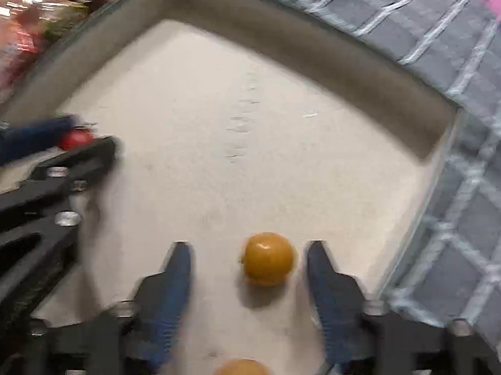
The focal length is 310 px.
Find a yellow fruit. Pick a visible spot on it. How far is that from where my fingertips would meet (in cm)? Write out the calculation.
Where the fingertips would meet: at (249, 258), depth ≈ 12.9 cm
Yellow fruit: at (269, 258), depth ≈ 11.5 cm
Forward = object depth − fingertip depth = 11.5 − 12.9 = -1.4 cm
Right of the fingertips ≈ 0.7 cm
Down from the fingertips ≈ -0.4 cm
Total distance = √(forward² + right² + down²) = √((-1.4)² + 0.7² + (-0.4)²) = 1.6 cm
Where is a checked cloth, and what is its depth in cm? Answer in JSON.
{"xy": [481, 111], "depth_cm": 16.1}
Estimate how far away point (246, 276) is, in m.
0.129
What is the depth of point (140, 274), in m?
0.131
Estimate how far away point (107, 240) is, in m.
0.137
